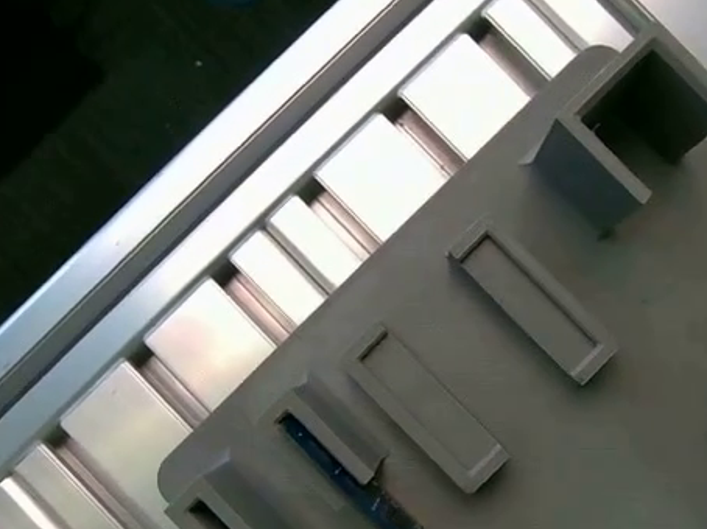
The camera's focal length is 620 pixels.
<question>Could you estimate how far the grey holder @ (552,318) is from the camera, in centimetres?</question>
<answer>roughly 18.8 cm</answer>
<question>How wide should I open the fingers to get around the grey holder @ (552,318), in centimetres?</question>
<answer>roughly 1.8 cm</answer>
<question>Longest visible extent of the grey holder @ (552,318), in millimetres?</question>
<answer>roughly 57 mm</answer>
